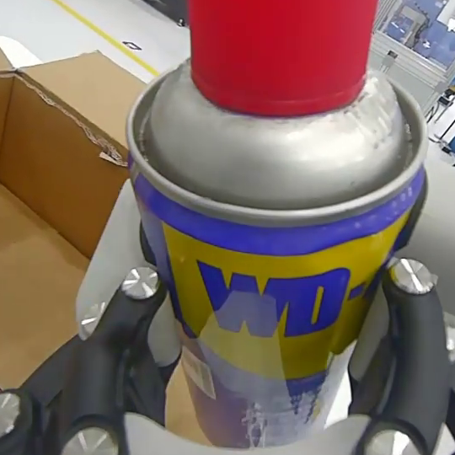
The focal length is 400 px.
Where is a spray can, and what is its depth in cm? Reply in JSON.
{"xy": [278, 174], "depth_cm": 7.3}
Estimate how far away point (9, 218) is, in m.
0.472
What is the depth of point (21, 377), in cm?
34.9
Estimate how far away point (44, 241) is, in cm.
47.2
